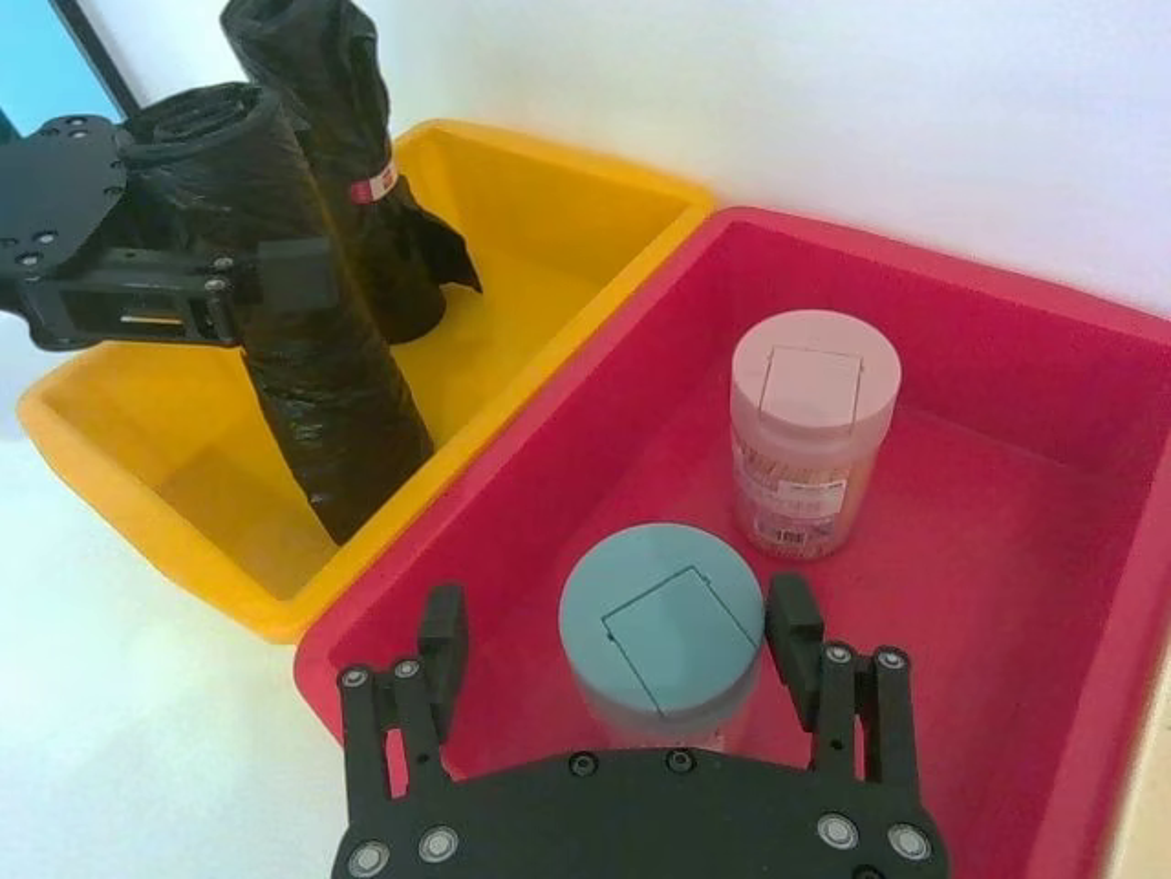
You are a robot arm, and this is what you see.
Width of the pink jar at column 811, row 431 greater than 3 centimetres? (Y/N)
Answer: Y
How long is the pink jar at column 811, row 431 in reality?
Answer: ~8.6 centimetres
